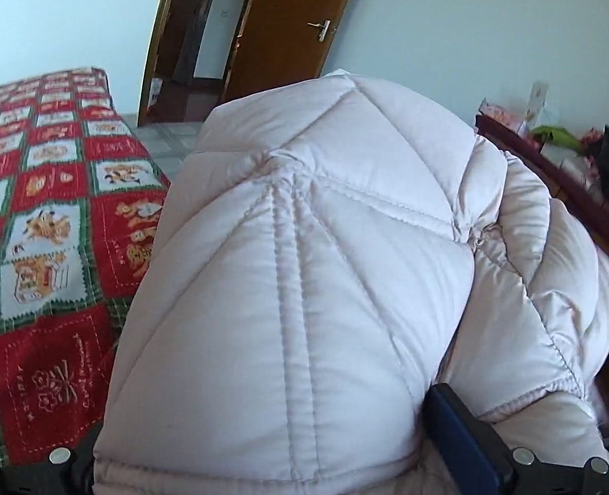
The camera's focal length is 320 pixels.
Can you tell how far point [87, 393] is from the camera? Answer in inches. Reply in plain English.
In camera coordinates, point [87, 393] has a depth of 5.4 inches.
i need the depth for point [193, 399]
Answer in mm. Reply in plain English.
Point [193, 399] has a depth from the camera of 67 millimetres.
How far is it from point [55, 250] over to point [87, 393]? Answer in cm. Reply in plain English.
Taking depth into account, point [55, 250] and point [87, 393] are 13.7 centimetres apart.
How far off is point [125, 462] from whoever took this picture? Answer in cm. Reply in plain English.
The estimated depth of point [125, 462] from the camera is 5.8 centimetres.
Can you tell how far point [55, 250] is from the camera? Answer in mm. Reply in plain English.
In this image, the depth of point [55, 250] is roughly 207 millimetres.
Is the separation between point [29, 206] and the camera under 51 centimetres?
Yep.
